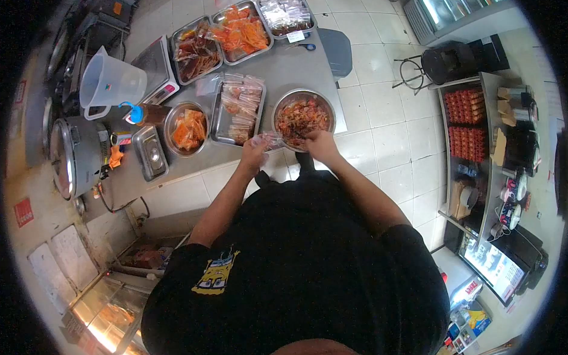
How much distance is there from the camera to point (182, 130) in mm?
627

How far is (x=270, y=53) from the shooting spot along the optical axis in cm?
59.6

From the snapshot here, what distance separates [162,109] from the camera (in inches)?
23.97

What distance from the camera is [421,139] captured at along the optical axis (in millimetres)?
1448

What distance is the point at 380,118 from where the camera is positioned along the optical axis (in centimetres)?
141.2

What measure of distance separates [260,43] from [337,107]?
14.62 inches

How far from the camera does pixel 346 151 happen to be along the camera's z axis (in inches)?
58.63

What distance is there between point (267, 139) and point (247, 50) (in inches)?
15.81

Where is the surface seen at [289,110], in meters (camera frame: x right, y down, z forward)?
(0.019, -0.239, 0.633)

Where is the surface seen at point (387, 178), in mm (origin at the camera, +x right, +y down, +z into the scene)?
(970, 15, 1539)

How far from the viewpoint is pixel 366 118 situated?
4.661 feet

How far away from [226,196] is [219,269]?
0.864 feet

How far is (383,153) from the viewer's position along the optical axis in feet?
4.840

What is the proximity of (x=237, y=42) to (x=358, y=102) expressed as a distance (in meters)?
1.172

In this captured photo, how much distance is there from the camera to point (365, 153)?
149.2 centimetres

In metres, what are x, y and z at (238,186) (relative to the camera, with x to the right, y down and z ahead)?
(-0.128, 0.025, 0.507)

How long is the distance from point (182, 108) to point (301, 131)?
46.1 centimetres

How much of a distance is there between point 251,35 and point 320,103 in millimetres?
371
